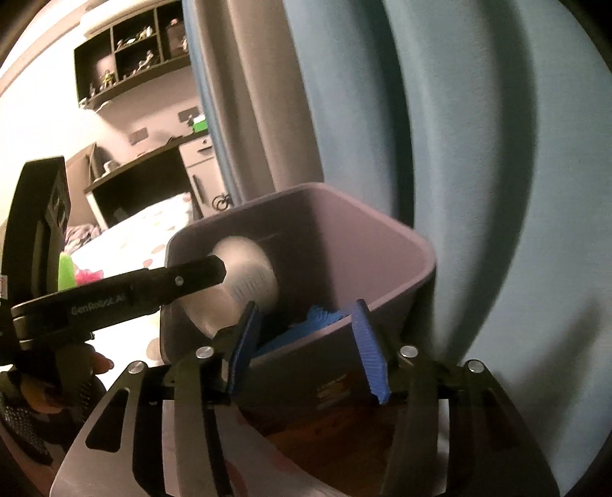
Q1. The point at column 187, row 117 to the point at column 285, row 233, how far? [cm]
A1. Close to 182.2 centimeters.

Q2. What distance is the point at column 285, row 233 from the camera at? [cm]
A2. Depth: 35.8 centimeters.

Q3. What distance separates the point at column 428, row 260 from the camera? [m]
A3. Looks like 0.180 meters.

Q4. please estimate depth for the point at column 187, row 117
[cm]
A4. Maybe 152.9 centimeters.

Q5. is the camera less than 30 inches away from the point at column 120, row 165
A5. nope

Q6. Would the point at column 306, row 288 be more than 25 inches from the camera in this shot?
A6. nope

